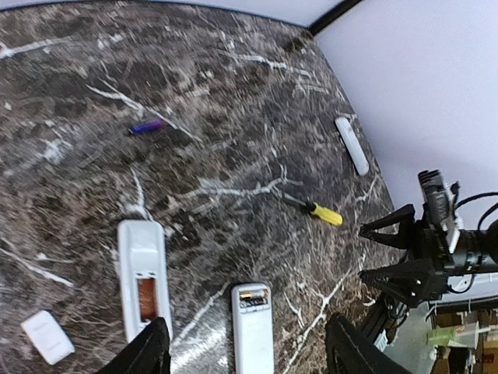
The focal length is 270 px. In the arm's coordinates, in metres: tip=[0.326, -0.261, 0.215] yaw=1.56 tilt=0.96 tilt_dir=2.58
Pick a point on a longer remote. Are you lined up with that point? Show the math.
Longer remote: at (143, 278)
Where the gripper would land if lowered vertically: (134, 297)
Gap right in the image ≈ 0.009 m
Gap up in the image ≈ 0.020 m
Image right, in the arm's axes = (cos(yaw), sin(yaw)) = (cos(1.56), sin(1.56)) = (0.011, 1.000)
Image up, in the arm's axes = (-sin(yaw), cos(yaw)) = (-1.000, 0.011)
Move = gap right * image right + gap up * image up = 0.009 * (0.011, 1.000) + 0.020 * (-1.000, 0.011) = (-0.020, 0.009) m
New position = tip + move = (0.326, -0.261) + (-0.020, 0.009) = (0.306, -0.252) m
Length of the move = sqrt((-0.020)^2 + 0.009^2) = 0.022 m
Lined up (within 0.02 m)? 0.022 >= 0.02, so no
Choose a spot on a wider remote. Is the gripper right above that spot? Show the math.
Wider remote: at (252, 327)
Where the gripper would land if lowered vertically: (134, 297)
Gap right in the image ≈ 0.146 m
Gap up in the image ≈ -0.038 m
Image right, in the arm's axes = (cos(yaw), sin(yaw)) = (cos(1.56), sin(1.56)) = (0.011, 1.000)
Image up, in the arm's axes = (-sin(yaw), cos(yaw)) = (-1.000, 0.011)
Move = gap right * image right + gap up * image up = 0.146 * (0.011, 1.000) + (-0.038) * (-1.000, 0.011) = (0.040, 0.146) m
New position = tip + move = (0.326, -0.261) + (0.040, 0.146) = (0.366, -0.115) m
Length of the move = sqrt(0.040^2 + 0.146^2) = 0.151 m
Lined up (within 0.02 m)? 0.151 >= 0.02, so no
